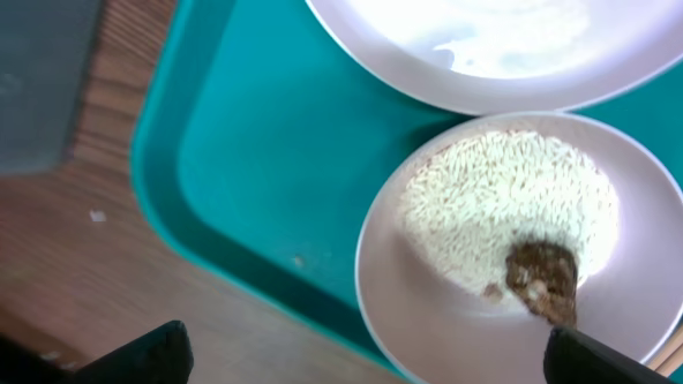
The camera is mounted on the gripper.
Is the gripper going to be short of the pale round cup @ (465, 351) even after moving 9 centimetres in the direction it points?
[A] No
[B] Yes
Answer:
A
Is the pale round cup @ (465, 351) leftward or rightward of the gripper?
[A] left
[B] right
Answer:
B
